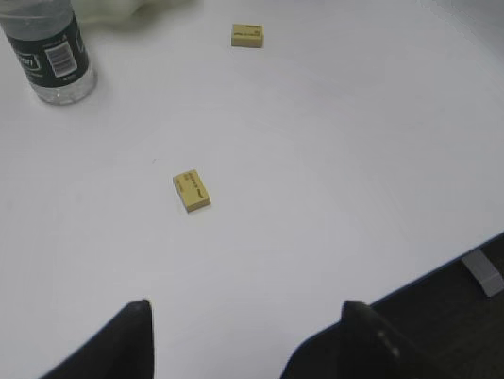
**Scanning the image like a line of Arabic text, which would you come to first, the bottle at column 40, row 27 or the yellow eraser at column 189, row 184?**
the yellow eraser

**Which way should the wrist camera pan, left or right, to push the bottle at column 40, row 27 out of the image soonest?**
right

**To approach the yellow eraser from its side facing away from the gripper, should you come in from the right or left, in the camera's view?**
left

